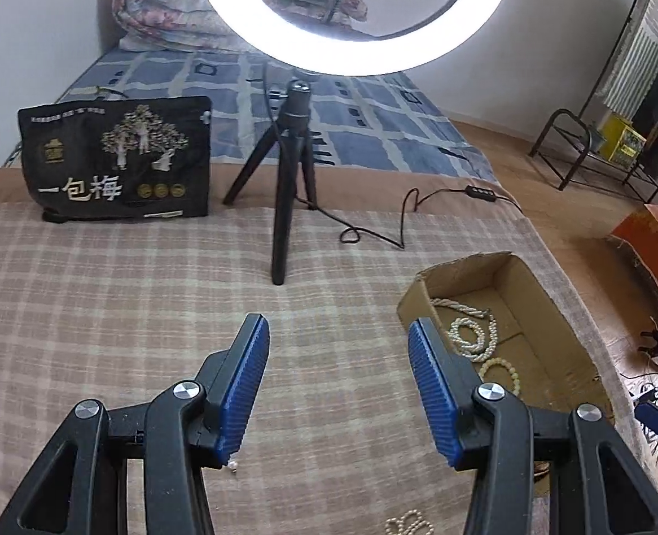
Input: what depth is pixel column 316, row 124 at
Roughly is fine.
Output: It's roughly 65 cm from the lens.
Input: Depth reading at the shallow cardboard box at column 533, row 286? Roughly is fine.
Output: Estimated at 38 cm.
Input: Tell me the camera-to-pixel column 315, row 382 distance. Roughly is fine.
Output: I'd estimate 31 cm.
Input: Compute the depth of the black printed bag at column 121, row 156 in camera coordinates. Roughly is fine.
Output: The camera is 31 cm from the black printed bag at column 121, row 156.
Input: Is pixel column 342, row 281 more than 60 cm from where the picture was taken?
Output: no
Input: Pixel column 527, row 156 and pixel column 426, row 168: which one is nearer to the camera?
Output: Looks like pixel column 426, row 168.
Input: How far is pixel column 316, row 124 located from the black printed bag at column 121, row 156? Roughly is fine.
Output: Roughly 43 cm.
